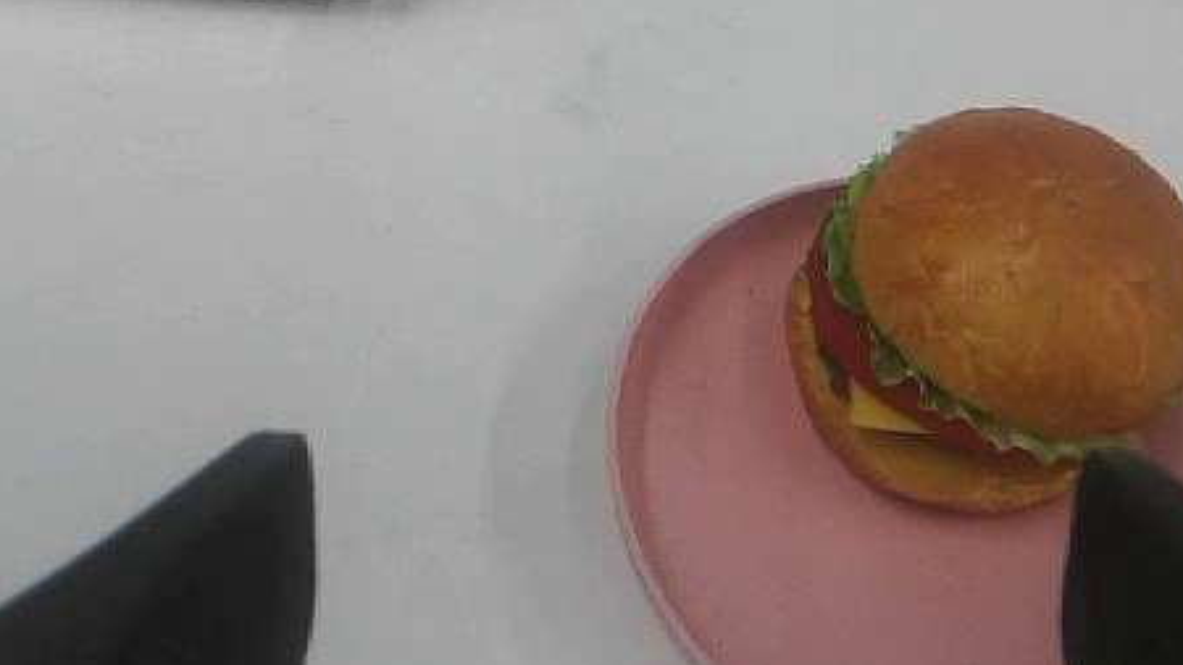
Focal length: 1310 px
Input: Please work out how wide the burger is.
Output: roughly 11.4 centimeters
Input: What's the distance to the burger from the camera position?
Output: roughly 32.7 centimeters
